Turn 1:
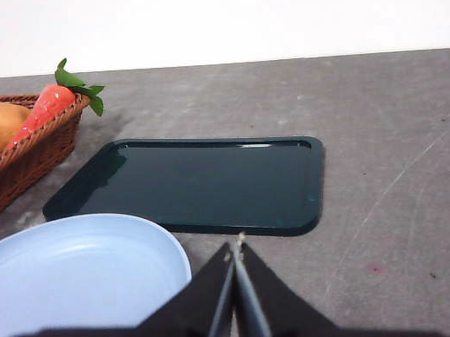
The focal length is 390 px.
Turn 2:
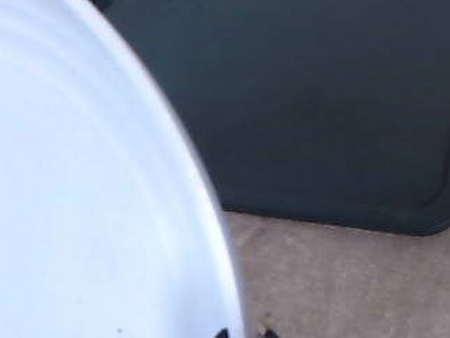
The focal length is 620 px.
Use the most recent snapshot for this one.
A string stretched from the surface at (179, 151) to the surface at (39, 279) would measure 7.6 centimeters.
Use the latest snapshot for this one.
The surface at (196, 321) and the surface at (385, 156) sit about 21.9 centimeters from each other.
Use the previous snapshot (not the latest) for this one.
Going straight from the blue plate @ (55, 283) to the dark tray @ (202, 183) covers 16.0 centimeters.
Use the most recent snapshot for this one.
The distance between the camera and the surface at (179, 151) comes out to 11.5 centimeters.
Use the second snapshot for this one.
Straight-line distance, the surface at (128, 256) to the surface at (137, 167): 2.3 centimeters.
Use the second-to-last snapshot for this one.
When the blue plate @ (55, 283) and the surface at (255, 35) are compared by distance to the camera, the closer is the blue plate @ (55, 283).
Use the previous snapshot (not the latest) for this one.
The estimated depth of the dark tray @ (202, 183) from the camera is 39.7 centimeters.
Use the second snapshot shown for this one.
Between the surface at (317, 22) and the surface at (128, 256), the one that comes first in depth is the surface at (128, 256).
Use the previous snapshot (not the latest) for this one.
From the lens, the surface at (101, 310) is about 27.9 centimeters away.
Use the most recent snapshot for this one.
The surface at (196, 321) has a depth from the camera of 14.6 centimeters.
